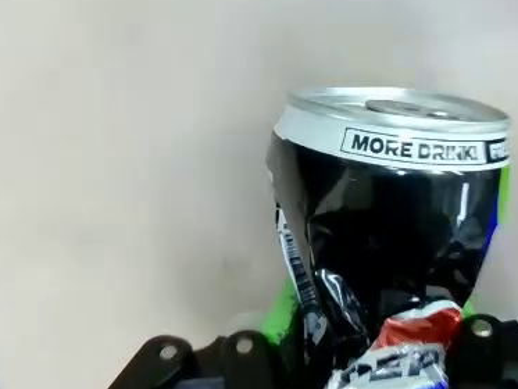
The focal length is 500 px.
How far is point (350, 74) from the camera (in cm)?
18.0
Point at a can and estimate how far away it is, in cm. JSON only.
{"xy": [390, 177], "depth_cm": 10.4}
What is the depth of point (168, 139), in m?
0.19
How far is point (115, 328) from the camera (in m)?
0.22
